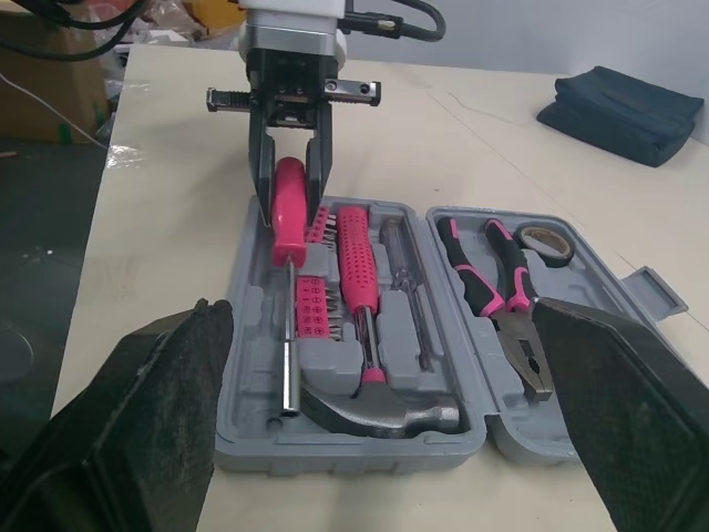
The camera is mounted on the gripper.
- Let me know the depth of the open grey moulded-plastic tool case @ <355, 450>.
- Somewhere near 7.0in.
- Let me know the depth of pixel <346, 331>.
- Somewhere near 9.2in.
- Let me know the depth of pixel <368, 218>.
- Somewhere near 12.5in.
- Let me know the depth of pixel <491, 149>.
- Somewhere near 20.0in.
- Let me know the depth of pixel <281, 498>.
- Somewhere near 6.7in.
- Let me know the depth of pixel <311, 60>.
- Somewhere near 9.0in.
